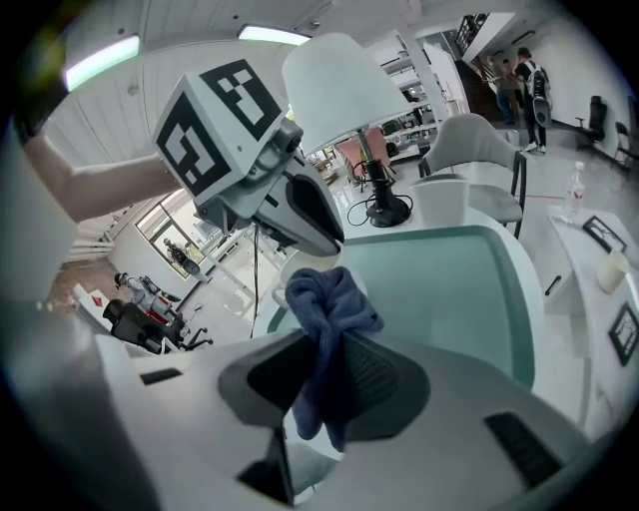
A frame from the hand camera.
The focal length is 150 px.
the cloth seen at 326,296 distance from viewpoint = 0.110 meters
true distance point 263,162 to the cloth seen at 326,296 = 0.113 meters
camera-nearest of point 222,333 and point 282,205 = point 282,205
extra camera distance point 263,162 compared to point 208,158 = 0.034 meters
